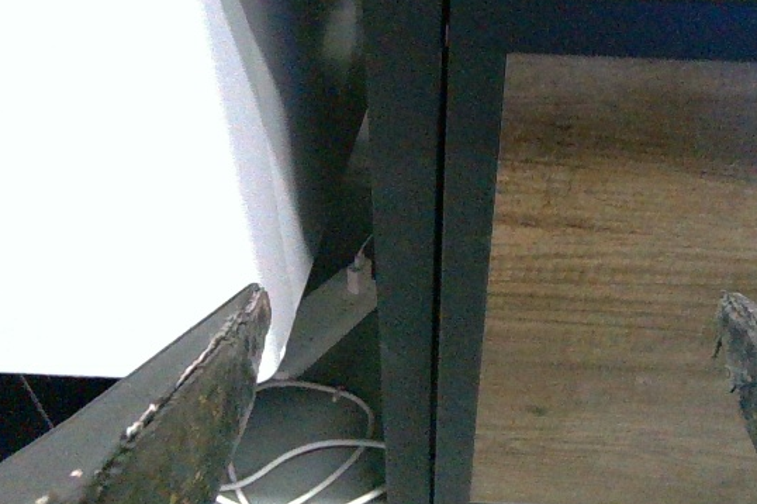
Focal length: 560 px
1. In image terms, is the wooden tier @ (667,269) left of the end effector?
no
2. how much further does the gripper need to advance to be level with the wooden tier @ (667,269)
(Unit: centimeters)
Something like 17.4 centimeters.
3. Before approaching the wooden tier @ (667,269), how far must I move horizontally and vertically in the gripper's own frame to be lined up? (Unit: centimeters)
You'd move 12.0 centimeters to the right and 12.9 centimeters down.
